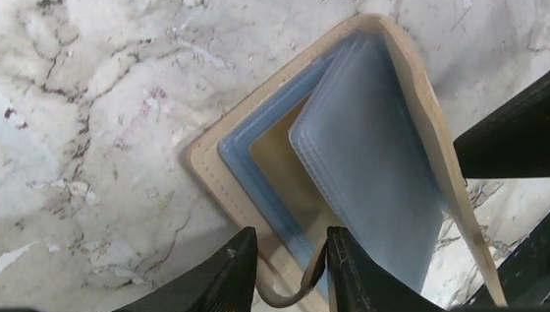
Query: Point to the card holder.
Result: (209, 170)
